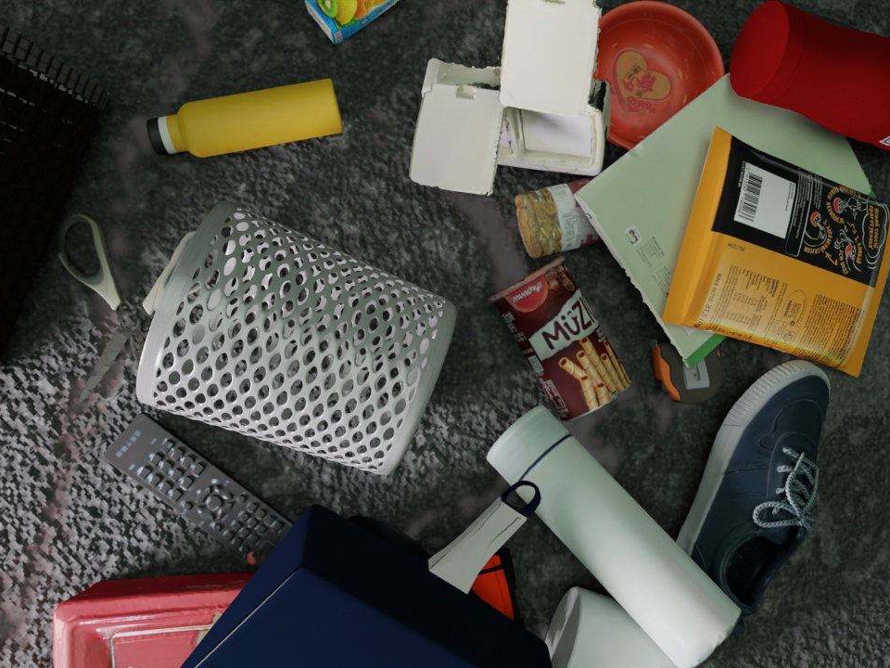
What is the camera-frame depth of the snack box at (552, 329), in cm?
70.6
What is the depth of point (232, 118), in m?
0.66
